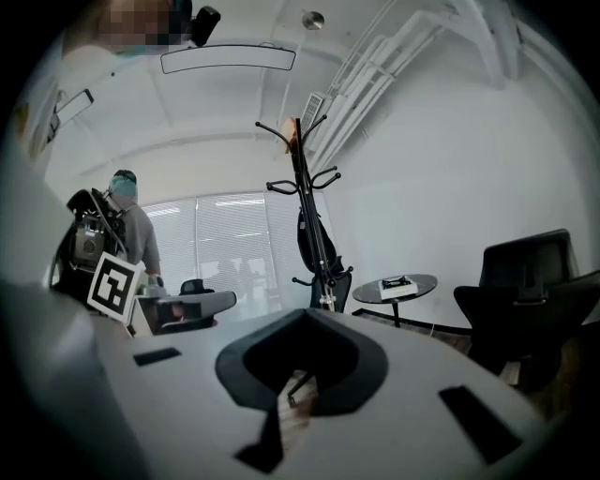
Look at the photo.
A string stretched from the point at (355, 181) to the point at (274, 298) would measure 7 ft.
The estimated distance from the point at (239, 306) to the point at (322, 198) is 7 ft.
In the comparison between the point at (322, 198) and the point at (355, 181), the closer to the camera is the point at (355, 181).
The estimated depth of the point at (220, 126) from the camera is 6 ft.
Between the point at (219, 310) and the point at (308, 256), the lens is nearest to the point at (219, 310).
